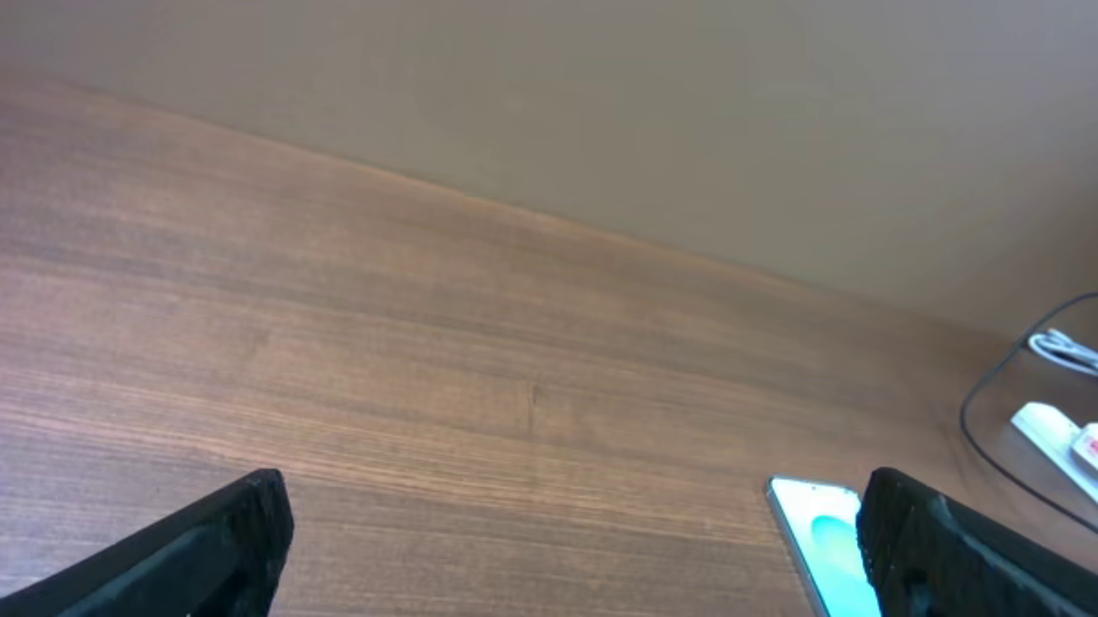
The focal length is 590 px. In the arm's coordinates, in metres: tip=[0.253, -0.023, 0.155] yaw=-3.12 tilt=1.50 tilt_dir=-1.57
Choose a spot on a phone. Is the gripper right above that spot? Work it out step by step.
Phone: pixel (814, 507)
Where the gripper would land: below the picture
Gap right in the picture ≈ 0.215 m
Gap up in the picture ≈ 0.184 m
Picture right, in the arm's axes = (cos(yaw), sin(yaw)) = (cos(-3.12), sin(-3.12)) = (-1.000, -0.022)
Picture up, in the arm's axes = (-sin(yaw), cos(yaw)) = (0.022, -1.000)
Move = gap right × picture right + gap up × picture up = 0.215 × (-1.000, -0.022) + 0.184 × (0.022, -1.000) = (-0.211, -0.189) m
New position = tip + move = (0.253, -0.023) + (-0.211, -0.189) = (0.042, -0.212) m
Length of the move = √((-0.211)² + (-0.189)²) = 0.283 m
Lined up (within 0.02 m)? 0.283 ≥ 0.02, so no
